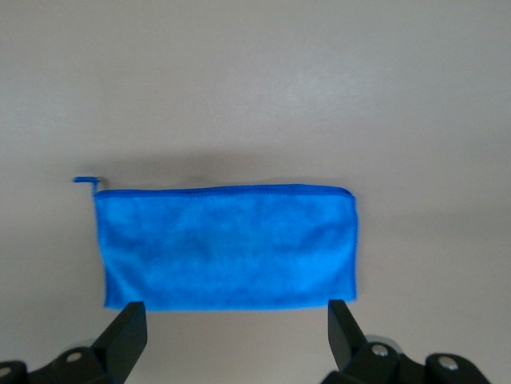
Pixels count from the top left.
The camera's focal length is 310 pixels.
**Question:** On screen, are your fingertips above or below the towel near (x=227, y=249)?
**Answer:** The fingertips appear below the towel near (x=227, y=249) in the image.

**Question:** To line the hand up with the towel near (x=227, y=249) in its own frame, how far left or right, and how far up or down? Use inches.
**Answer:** Move 0.8 in left and 0.9 in down.

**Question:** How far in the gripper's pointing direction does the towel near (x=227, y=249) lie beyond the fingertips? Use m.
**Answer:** Around 0.179 m forward.

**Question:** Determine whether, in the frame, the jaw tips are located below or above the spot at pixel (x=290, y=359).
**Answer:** The jaw tips appear above the spot at pixel (x=290, y=359) in the frame.

